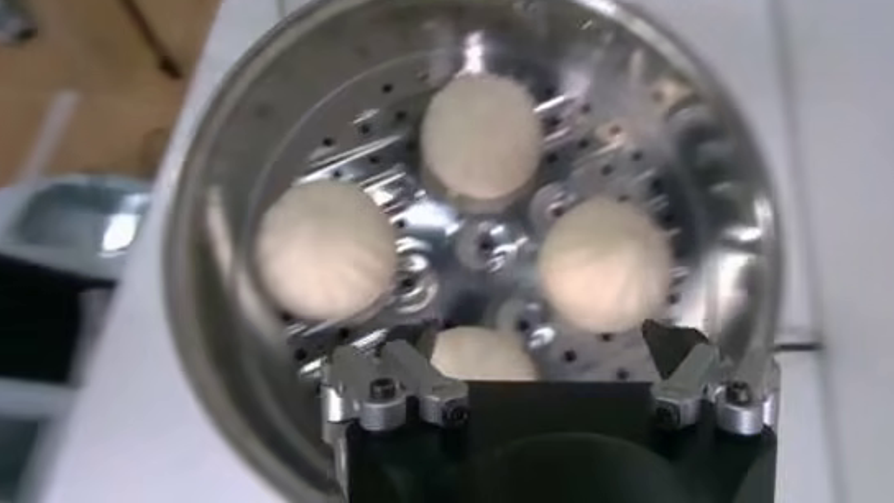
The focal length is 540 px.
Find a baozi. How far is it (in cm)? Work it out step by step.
Location: (605, 263)
Edges: (553, 304), (658, 229)
Size in pixels = sqrt((658 - 553)^2 + (304 - 229)^2) = 129 px
Physical size ≈ 7.3 cm
Depth = focal length * physical size / size in pixels = 540 * 7.3 / 129 = 30.6 cm
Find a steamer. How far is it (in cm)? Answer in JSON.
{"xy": [217, 147], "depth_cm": 27.3}
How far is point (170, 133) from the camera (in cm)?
128.7
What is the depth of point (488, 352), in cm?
29.2
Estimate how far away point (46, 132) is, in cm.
126.1
